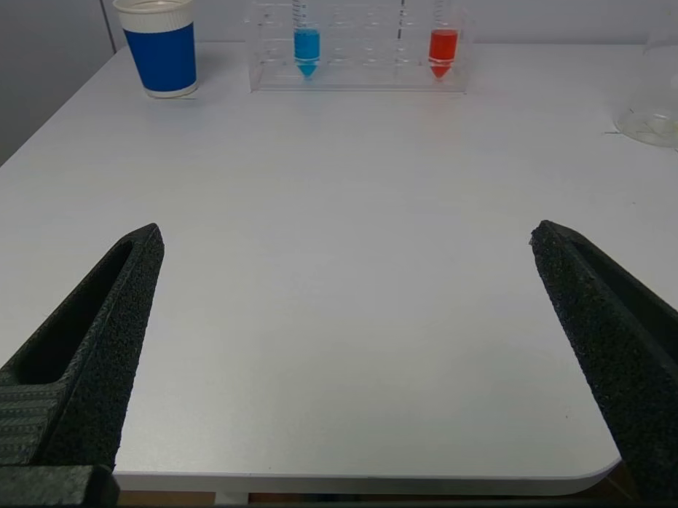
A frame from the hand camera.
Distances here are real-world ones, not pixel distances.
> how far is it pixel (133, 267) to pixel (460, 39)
52.8 cm
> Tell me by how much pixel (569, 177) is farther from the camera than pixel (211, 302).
11.2 cm
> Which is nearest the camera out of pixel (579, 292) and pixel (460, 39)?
pixel (579, 292)
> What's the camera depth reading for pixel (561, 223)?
34.8 cm
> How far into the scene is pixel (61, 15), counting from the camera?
63.7 cm
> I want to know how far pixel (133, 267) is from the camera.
9.8 cm
